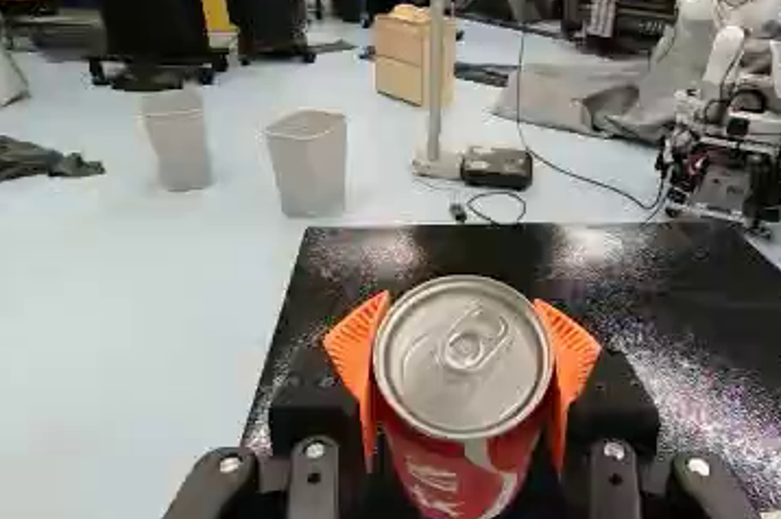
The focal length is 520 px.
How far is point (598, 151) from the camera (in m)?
3.103
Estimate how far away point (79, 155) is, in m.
2.548
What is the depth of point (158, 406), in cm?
131.3
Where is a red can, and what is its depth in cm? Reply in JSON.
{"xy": [463, 358], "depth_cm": 17.6}
